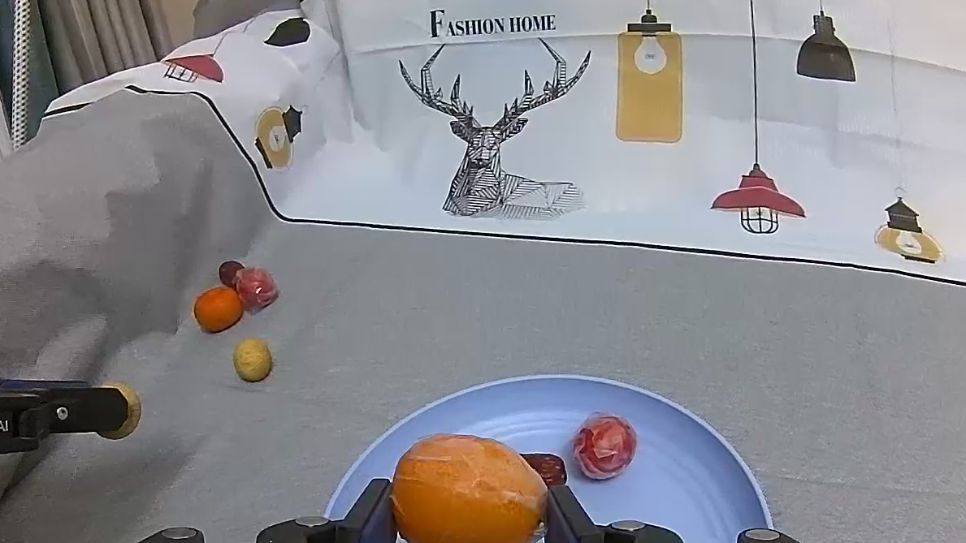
Would the orange fruit seen at (465, 497) need a longer hook than the red fruit seen at (605, 442) to pull it in to the camera? no
If this photo were converted to a disparity image with closer points shown lighter, which would be lighter, the red fruit seen at (605, 442) or the orange fruit seen at (465, 497)? the orange fruit
